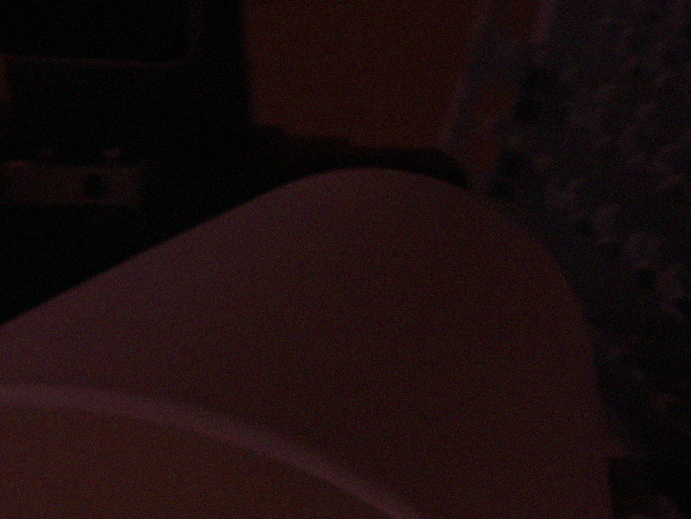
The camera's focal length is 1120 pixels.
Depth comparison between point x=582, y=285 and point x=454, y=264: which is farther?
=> point x=582, y=285
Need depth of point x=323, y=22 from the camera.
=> 90cm
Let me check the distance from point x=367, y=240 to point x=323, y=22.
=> 80cm
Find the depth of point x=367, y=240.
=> 12cm
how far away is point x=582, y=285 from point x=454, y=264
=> 55cm
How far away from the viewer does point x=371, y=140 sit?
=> 93cm
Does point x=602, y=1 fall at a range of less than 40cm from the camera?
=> nope
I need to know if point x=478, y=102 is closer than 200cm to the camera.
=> yep
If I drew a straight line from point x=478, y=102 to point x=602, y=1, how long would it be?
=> 11cm
